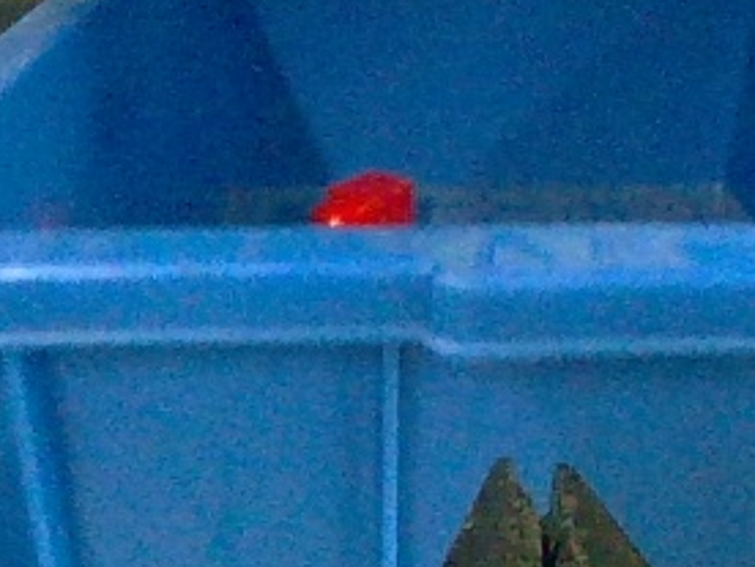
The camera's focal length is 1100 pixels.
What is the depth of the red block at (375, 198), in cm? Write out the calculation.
Physical size ≈ 5.2 cm
Edges: (324, 198), (417, 198)
Size in the image = 417 - 324 = 93 px
Depth = focal length × physical size / size in the image = 1100 × 5.2 / 93 = 61.5 cm
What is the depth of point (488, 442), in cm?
20.6
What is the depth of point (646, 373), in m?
0.201
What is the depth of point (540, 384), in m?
0.200
